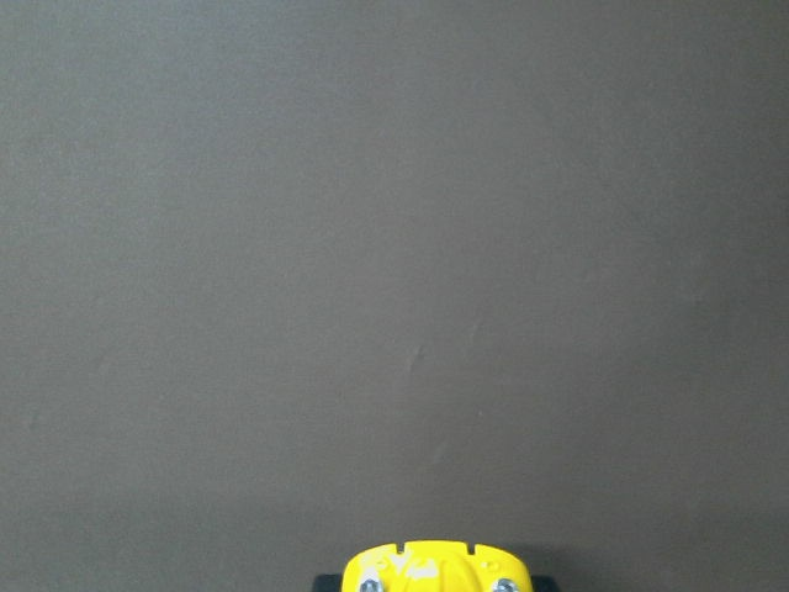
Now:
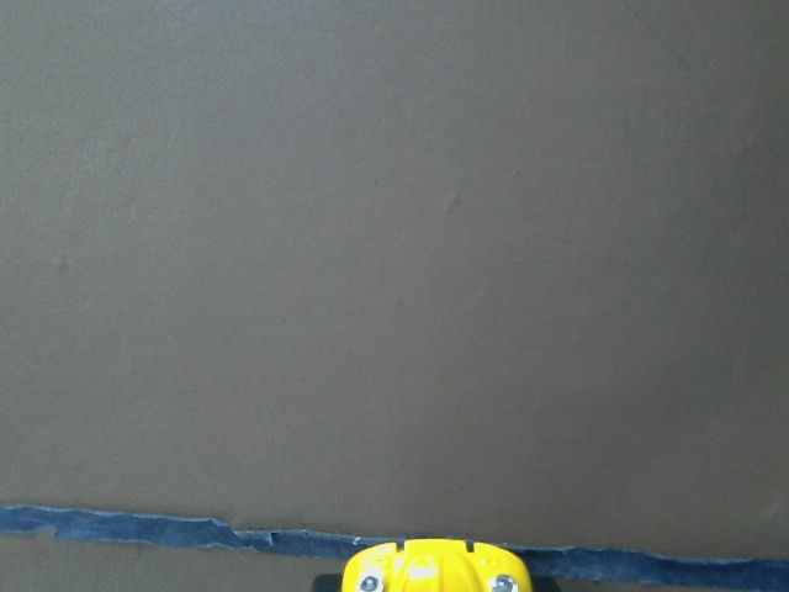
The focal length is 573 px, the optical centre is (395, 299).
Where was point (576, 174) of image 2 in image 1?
[534, 328]
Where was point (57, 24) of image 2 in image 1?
[23, 179]
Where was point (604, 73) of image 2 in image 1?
[561, 228]
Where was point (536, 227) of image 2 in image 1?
[497, 381]
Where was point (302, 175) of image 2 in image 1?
[269, 331]
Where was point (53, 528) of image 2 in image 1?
out of view
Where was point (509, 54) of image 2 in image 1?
[469, 210]
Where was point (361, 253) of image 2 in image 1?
[327, 408]
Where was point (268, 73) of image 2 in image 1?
[233, 230]
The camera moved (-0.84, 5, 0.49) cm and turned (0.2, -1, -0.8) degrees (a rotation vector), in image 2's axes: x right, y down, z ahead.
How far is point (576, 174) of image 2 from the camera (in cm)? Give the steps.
Match in image 1: (534, 328)
Lens distortion: small
With the camera's turn undone = (534, 328) rotated by (-0.2, 1, 0.8) degrees = (544, 332)
Shift in y = 332 - 174 = 158 px
Pixels from centre = 332 - 299 = 33 px
Depth = (focal length · move down - pixels from centre · move ahead) / shift = (573 · 5 - 33 · 0.49) / 158 = (2865 - 16.17) / 158 = 2848.83 / 158 = 18.0 cm
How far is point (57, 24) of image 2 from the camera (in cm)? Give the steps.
Match in image 1: (23, 179)
Lens distortion: small
With the camera's turn undone = (23, 179) rotated by (-0.2, 1, 0.8) degrees = (39, 177)
Shift in y = 177 - 24 = 153 px
Pixels from centre = 177 - 299 = -122 px
Depth = (focal length · move down - pixels from centre · move ahead) / shift = (573 · 5 - (-122) · 0.49) / 153 = (2865 - (-59.78)) / 153 = 2924.78 / 153 = 19.1 cm
